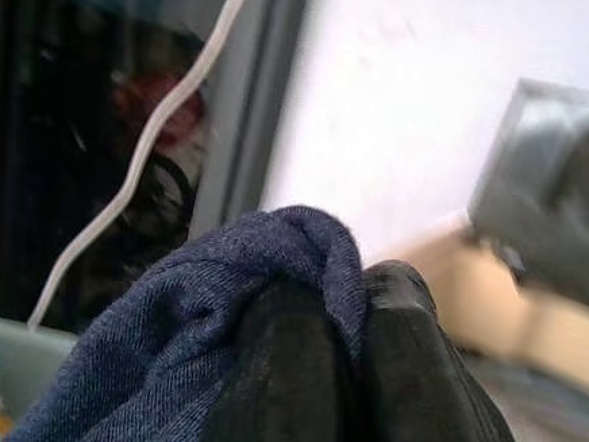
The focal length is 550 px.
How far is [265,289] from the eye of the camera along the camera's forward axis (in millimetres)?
83

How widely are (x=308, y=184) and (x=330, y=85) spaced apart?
0.451 feet

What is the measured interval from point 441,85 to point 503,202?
0.641 ft

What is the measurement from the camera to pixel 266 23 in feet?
2.364

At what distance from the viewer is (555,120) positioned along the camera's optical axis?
47.6 centimetres

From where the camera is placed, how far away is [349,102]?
2.319 ft

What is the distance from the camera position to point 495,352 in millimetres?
494

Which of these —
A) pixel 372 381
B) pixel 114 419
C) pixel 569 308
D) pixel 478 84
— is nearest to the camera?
pixel 372 381

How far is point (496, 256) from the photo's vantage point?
50.1 centimetres

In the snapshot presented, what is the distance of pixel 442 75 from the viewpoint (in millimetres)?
630

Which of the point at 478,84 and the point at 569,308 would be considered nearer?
the point at 569,308

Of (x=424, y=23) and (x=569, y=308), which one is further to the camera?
(x=424, y=23)

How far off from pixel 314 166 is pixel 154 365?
2.251ft

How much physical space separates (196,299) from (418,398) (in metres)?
0.039

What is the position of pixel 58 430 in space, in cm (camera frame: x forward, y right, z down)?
(9.1, -4.0, 3.5)

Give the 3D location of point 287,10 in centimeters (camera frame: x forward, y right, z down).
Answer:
(70.7, -1.0, -26.6)

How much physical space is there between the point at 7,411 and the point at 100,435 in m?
0.479

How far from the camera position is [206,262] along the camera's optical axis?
3.41 inches

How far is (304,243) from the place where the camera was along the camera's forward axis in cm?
8.6

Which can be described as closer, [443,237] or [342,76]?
[443,237]

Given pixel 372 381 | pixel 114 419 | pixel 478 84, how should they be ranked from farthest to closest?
pixel 478 84 > pixel 114 419 > pixel 372 381

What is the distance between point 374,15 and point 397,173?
0.623 ft

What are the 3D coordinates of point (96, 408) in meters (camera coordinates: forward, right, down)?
(0.090, -0.033, 0.031)
